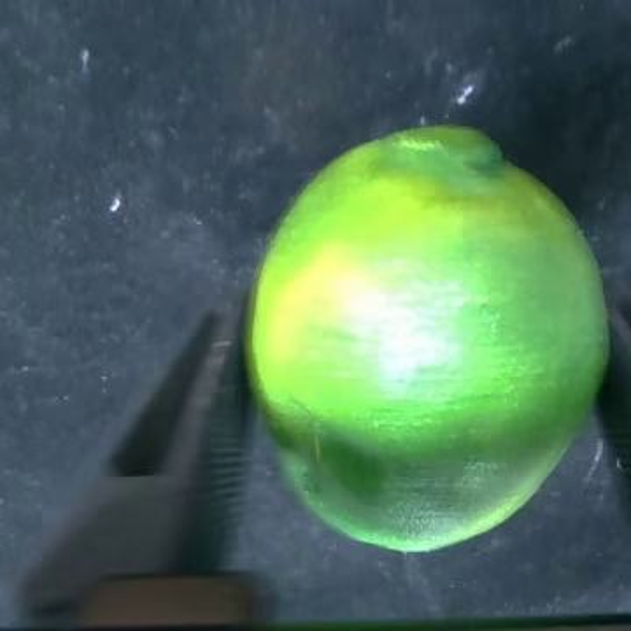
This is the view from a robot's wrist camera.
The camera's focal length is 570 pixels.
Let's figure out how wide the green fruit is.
0.059 m.
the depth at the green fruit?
0.077 m.
